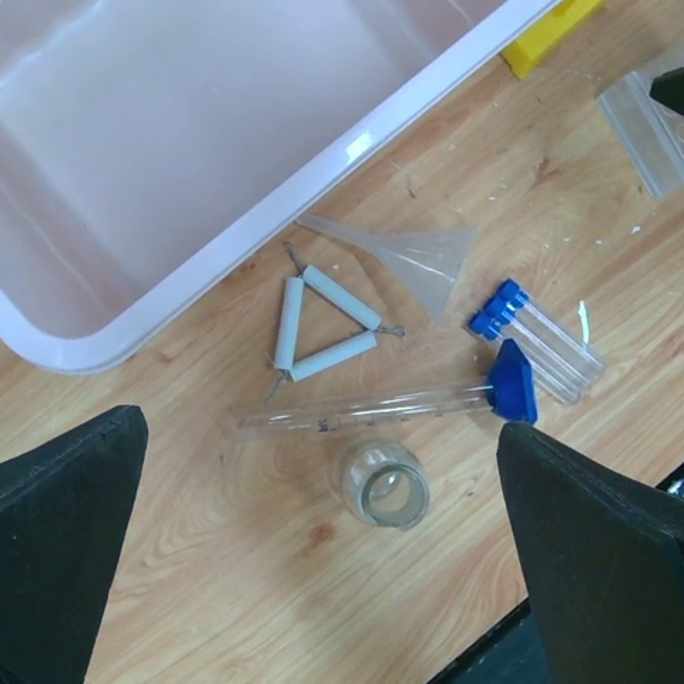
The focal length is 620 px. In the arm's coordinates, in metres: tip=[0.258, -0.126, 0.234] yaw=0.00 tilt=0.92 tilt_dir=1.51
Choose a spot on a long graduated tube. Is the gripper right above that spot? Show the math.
Long graduated tube: pixel (334, 413)
Going straight down, the gripper lands at: (295, 394)
Gap right in the picture: about 0.023 m
Gap up in the picture: about -0.012 m
Picture right, in the arm's axes = (cos(yaw), sin(yaw)) = (cos(0.00), sin(0.00)) = (1.000, 0.000)
Picture up, in the arm's axes = (-sin(yaw), cos(yaw)) = (0.000, 1.000)
Move = gap right * picture right + gap up * picture up = 0.023 * (1.000, 0.000) + (-0.012) * (0.000, 1.000) = (0.023, -0.012) m
Target = tip + move = (0.258, -0.126) + (0.023, -0.012) = (0.281, -0.138) m
Distance to move = sqrt(0.023^2 + (-0.012)^2) = 0.026 m
Lined up (within 0.02 m)? 0.026 >= 0.02, so no
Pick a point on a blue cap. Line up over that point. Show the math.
Blue cap: pixel (509, 376)
Going straight down, the gripper lands at: (295, 394)
Gap right in the picture: about 0.117 m
Gap up in the picture: about 0.012 m
Picture right, in the arm's axes = (cos(yaw), sin(yaw)) = (cos(0.00), sin(0.00)) = (1.000, 0.000)
Picture up, in the arm's axes = (-sin(yaw), cos(yaw)) = (0.000, 1.000)
Move = gap right * picture right + gap up * picture up = 0.117 * (1.000, 0.000) + 0.012 * (0.000, 1.000) = (0.117, 0.012) m
Target = tip + move = (0.258, -0.126) + (0.117, 0.012) = (0.375, -0.114) m
Distance to move = sqrt(0.117^2 + 0.012^2) = 0.118 m
Lined up to begin with (within 0.02 m)? 0.118 >= 0.02, so no
